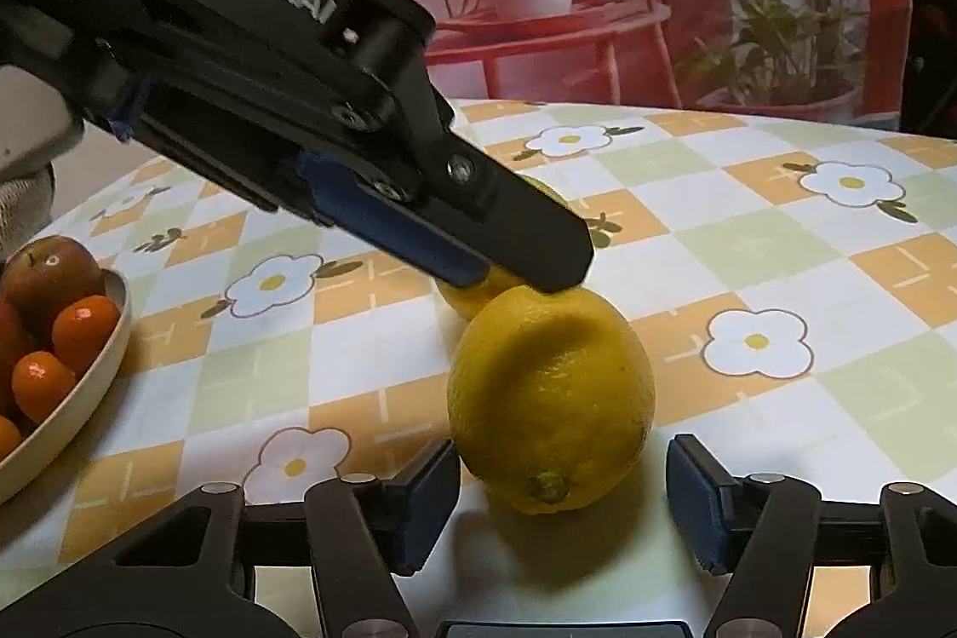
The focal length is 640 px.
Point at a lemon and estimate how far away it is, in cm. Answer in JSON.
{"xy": [552, 379], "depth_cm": 12.3}
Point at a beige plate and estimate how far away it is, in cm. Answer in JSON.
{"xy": [60, 428], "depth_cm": 19.1}
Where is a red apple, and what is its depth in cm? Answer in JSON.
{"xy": [55, 271], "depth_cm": 24.3}
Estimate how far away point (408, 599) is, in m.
0.150
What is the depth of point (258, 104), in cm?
8.9
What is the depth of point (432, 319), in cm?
25.4
